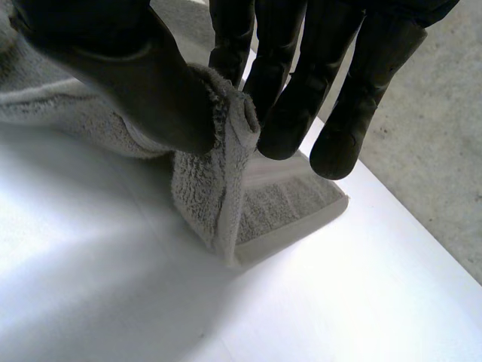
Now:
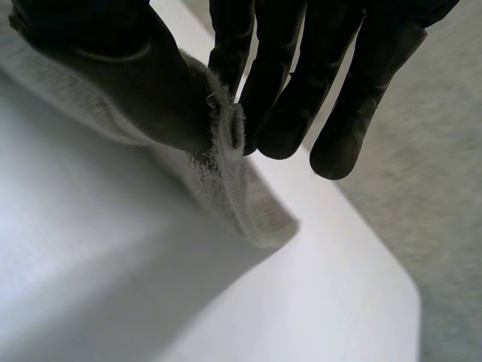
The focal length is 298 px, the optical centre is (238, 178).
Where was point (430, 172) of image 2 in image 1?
out of view
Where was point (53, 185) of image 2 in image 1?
[114, 211]
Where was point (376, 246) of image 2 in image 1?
[471, 285]
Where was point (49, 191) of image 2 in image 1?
[110, 218]
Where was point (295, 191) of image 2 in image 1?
[373, 219]
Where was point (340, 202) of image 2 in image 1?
[419, 231]
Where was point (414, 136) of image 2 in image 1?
out of view
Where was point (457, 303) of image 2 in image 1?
out of view
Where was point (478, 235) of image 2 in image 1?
out of view
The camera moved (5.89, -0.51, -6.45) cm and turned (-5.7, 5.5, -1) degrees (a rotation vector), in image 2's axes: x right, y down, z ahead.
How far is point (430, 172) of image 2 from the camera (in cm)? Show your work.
Match in image 1: out of view, so can't triangulate
Depth by eye ≈ 59.1 cm
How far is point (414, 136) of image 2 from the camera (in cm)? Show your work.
Match in image 1: out of view, so can't triangulate
Depth by eye ≈ 59.2 cm
